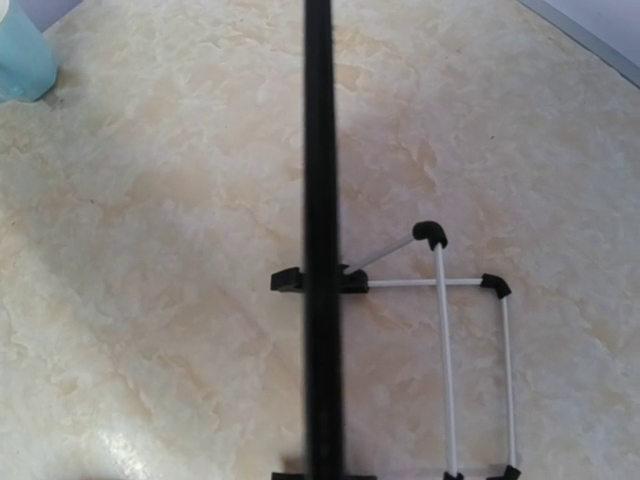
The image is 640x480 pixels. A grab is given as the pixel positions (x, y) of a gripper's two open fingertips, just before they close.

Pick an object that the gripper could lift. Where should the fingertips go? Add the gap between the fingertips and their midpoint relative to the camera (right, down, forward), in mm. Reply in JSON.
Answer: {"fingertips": [[410, 273], [473, 241]], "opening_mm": 57, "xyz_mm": [99, 14, 391]}

